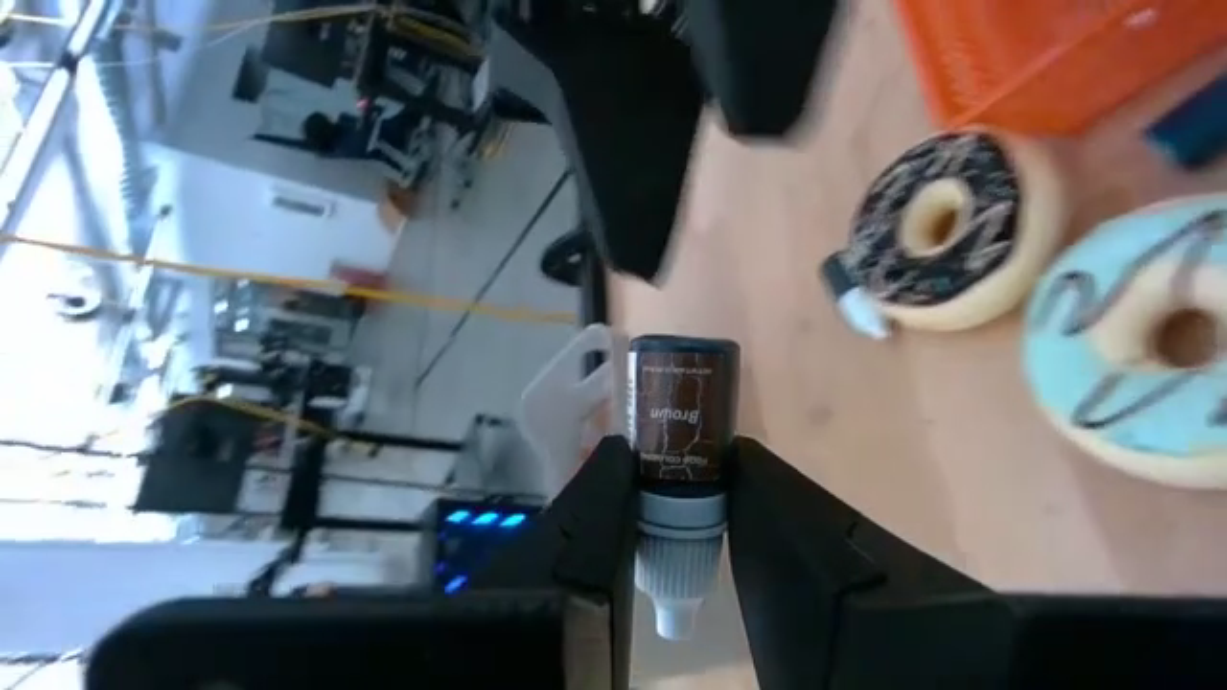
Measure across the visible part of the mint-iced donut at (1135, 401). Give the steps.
True size ≈ 7.5 cm
Edge pixels: (1125, 217), (1125, 470)
Size in the image = 470 - 217 = 253 px
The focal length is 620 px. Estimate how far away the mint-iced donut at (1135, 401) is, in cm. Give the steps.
Distance = focal length * true size / size in the image = 620 * 7.5 / 253 = 18.4 cm
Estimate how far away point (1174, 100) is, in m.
0.202
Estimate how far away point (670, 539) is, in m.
0.098
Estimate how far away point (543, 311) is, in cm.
298.4
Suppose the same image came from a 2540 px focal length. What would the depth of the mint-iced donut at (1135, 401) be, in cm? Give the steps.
Distance = focal length * true size / size in the image = 2540 * 7.5 / 253 = 75.3 cm
